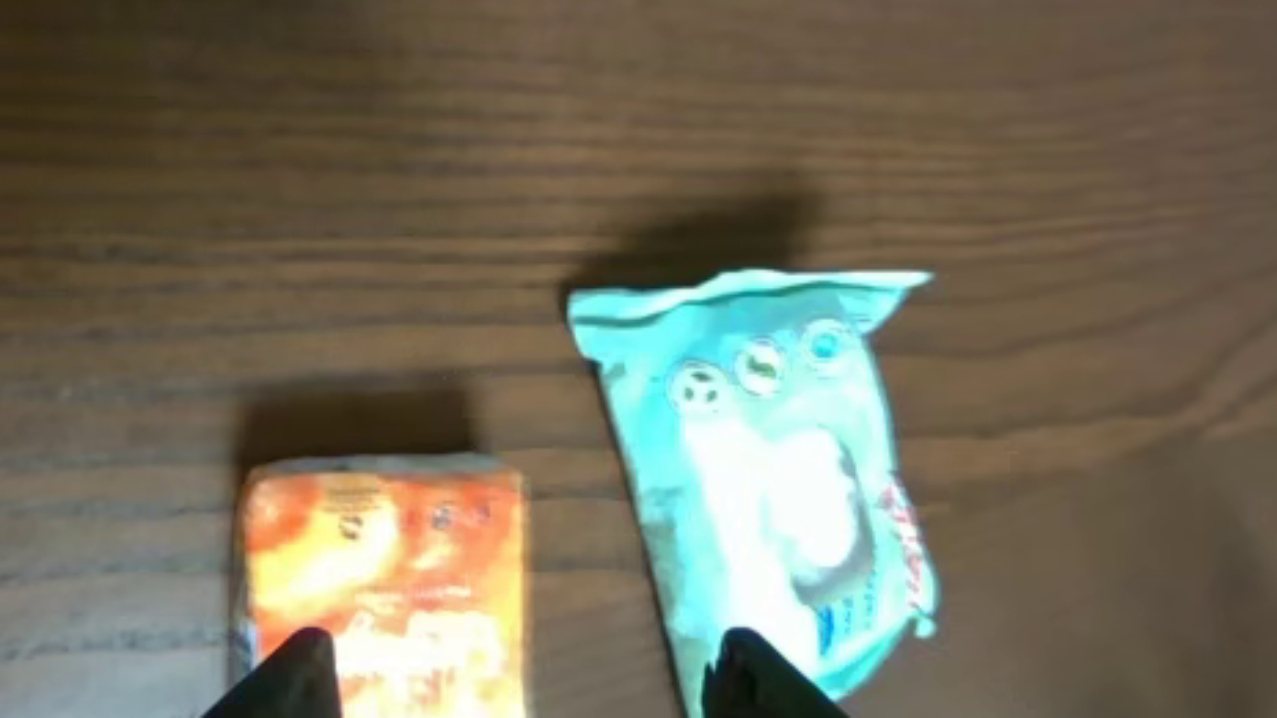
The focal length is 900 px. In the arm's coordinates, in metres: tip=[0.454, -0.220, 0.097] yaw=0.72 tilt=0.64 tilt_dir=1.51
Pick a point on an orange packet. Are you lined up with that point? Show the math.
Orange packet: pixel (386, 645)
Spot straight below the gripper: (326, 545)
Gap right in the image ≈ 0.011 m
Gap up in the image ≈ -0.019 m
Image right, in the arm's axes = (cos(yaw), sin(yaw)) = (cos(0.72), sin(0.72)) = (0.752, 0.659)
Image up, in the arm's axes = (-sin(yaw), cos(yaw)) = (-0.659, 0.752)
Move = gap right × image right + gap up × image up = 0.011 × (0.752, 0.659) + (-0.019) × (-0.659, 0.752) = (0.021, -0.007) m
Goal = tip + move = (0.454, -0.220) + (0.021, -0.007) = (0.475, -0.227) m
Length of the move = √(0.021² + (-0.007)²) = 0.022 m
Lined up (within 0.02 m)? 0.022 ≥ 0.02, so no
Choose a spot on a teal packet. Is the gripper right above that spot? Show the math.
Teal packet: pixel (771, 499)
Spot straight below the gripper: (326, 545)
Gap right in the image ≈ 0.098 m
Gap up in the image ≈ 0.001 m
Image right, in the arm's axes = (cos(yaw), sin(yaw)) = (cos(0.72), sin(0.72)) = (0.752, 0.659)
Image up, in the arm's axes = (-sin(yaw), cos(yaw)) = (-0.659, 0.752)
Move = gap right × image right + gap up × image up = 0.098 × (0.752, 0.659) + 0.001 × (-0.659, 0.752) = (0.073, 0.065) m
Goal = tip + move = (0.454, -0.220) + (0.073, 0.065) = (0.527, -0.155) m
Length of the move = √(0.073² + 0.065²) = 0.098 m
Lined up (within 0.02 m)? 0.098 ≥ 0.02, so no
